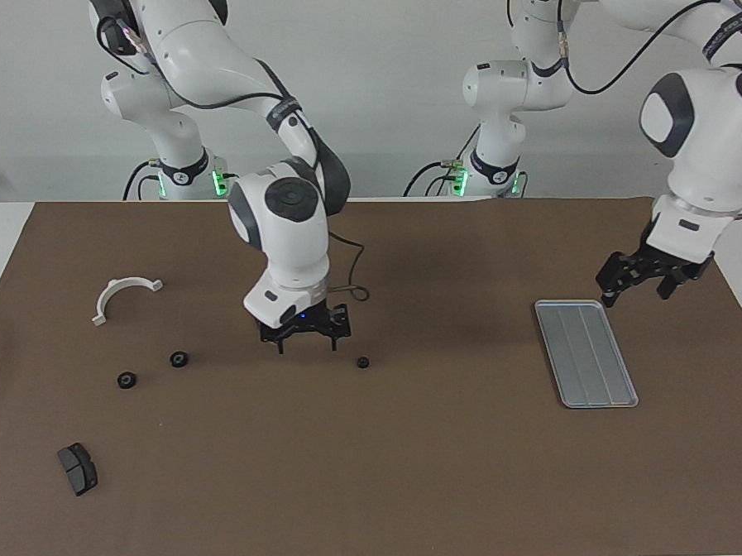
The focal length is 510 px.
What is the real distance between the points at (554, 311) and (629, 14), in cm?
54.7
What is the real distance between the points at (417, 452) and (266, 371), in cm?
31.6
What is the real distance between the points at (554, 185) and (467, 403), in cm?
147.7
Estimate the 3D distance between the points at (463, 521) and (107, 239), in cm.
94.7
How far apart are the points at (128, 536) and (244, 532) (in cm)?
18.0
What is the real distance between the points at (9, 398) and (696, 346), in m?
1.33
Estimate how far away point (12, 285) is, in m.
1.08
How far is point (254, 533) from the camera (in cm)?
80.4
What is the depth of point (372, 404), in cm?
93.4
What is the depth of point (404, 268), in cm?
112.6
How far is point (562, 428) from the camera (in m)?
0.91
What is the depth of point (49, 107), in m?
1.70
